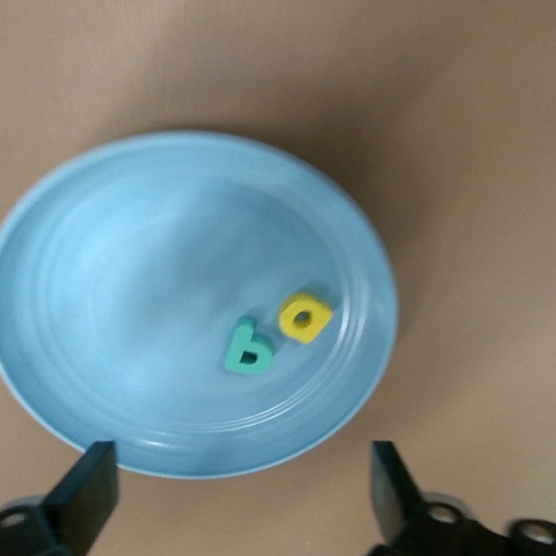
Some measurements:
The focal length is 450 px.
<question>How far in front of the end effector tip, along its axis, is the blue plate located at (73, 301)? Roughly is fine.</question>
<answer>about 64 millimetres</answer>
<question>Horizontal alignment with the blue plate requires moving which way, left or right?</question>
<answer>left</answer>
<question>How much up or down, in end-effector terms, separates the jaws' aim from the blue plate? Roughly is fine.</question>
<answer>up by 47 millimetres</answer>
